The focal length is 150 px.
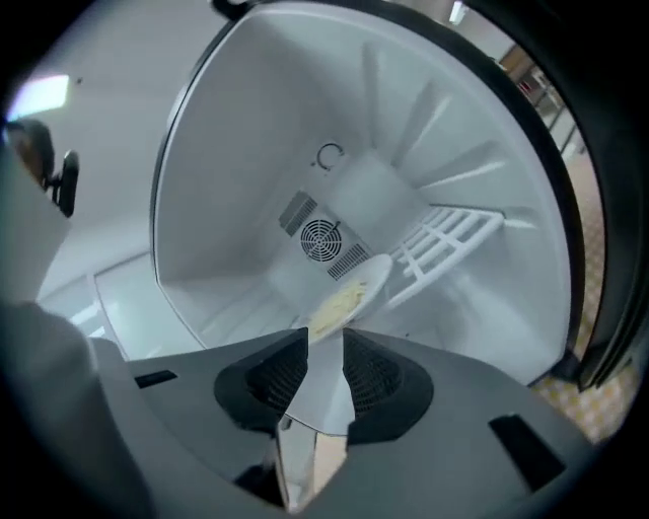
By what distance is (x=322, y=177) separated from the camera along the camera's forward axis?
0.253 metres

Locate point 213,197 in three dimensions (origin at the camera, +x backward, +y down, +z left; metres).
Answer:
(-0.172, -0.079, 0.150)

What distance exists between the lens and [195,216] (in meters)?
0.170

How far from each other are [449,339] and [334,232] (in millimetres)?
262

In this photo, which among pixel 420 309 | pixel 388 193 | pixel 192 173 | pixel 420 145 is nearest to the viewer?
pixel 420 145

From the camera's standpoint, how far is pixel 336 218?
27.0cm

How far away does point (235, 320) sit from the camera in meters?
0.250

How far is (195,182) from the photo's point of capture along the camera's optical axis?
135mm

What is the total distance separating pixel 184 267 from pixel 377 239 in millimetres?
346

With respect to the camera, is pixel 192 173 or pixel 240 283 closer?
pixel 192 173

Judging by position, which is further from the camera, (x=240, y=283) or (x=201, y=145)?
(x=240, y=283)

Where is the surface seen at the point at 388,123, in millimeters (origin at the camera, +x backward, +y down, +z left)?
(-99, -112, -54)

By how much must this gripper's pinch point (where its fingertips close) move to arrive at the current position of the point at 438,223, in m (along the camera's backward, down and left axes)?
(-0.032, -0.088, -0.128)

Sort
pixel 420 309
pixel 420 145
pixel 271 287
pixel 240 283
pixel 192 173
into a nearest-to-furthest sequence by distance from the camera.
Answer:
pixel 420 145
pixel 192 173
pixel 420 309
pixel 240 283
pixel 271 287

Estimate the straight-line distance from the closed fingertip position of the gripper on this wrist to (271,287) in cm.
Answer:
27.8

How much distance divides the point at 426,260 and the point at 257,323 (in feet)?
0.984

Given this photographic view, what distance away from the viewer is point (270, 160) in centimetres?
20.2

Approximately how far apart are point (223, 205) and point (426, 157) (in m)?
0.257

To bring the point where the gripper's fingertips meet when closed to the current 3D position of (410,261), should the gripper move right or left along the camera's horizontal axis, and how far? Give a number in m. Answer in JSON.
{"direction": "right", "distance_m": 0.086}

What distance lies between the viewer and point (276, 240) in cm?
32.8

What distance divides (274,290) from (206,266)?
0.529 ft

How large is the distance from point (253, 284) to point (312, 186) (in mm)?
247

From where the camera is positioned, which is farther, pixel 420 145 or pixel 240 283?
pixel 240 283

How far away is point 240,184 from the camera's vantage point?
0.197m

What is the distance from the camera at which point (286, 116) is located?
14.9 centimetres

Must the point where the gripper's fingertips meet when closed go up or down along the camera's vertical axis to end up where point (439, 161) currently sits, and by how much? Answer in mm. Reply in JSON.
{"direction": "up", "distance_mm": 125}

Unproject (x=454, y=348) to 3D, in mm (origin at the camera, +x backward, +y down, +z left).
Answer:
(-161, 133, -187)
